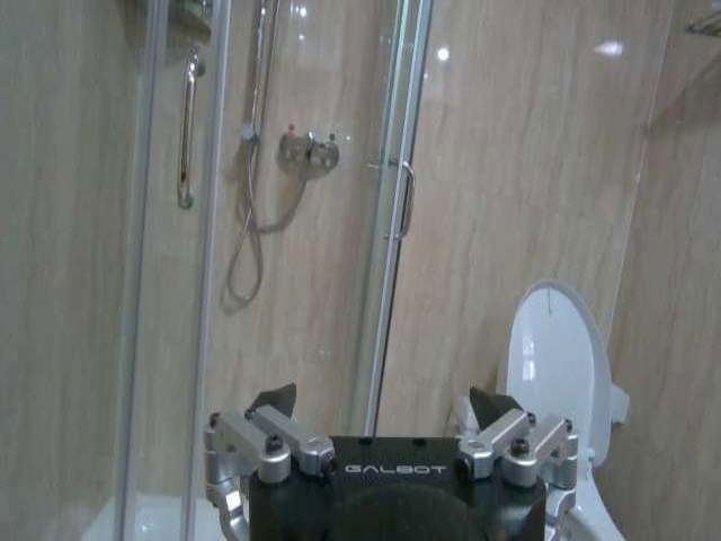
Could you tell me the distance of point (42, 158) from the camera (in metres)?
0.808

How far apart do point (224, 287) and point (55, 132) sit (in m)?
0.587

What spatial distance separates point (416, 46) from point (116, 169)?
0.939 m

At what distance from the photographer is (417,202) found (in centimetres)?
142.2

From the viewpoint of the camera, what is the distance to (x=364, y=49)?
1.346 m

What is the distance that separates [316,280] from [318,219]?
0.170 metres

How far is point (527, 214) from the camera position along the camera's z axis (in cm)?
151.7

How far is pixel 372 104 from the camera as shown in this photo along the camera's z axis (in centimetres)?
136.6

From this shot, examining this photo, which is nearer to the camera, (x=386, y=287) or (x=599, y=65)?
(x=386, y=287)

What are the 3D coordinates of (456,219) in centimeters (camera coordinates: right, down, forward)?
(34.9, -16.2, 146.3)

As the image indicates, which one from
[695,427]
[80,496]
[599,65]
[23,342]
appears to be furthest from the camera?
[599,65]

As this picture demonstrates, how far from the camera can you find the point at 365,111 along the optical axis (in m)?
1.363

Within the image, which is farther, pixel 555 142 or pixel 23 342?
pixel 555 142

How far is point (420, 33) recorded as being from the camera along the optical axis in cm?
96.3

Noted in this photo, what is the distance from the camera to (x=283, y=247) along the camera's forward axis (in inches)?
52.87

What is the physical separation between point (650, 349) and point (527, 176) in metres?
0.697

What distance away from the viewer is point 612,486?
59.95 inches

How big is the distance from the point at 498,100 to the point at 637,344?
93.5 cm

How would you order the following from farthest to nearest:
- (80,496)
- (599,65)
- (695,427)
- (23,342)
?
1. (599,65)
2. (695,427)
3. (80,496)
4. (23,342)

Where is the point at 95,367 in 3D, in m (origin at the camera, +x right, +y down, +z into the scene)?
(-0.849, 0.220, 1.126)

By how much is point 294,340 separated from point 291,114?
0.619 m

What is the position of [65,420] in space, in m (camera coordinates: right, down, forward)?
(-0.842, 0.307, 1.008)

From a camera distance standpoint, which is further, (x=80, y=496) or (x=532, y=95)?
(x=532, y=95)
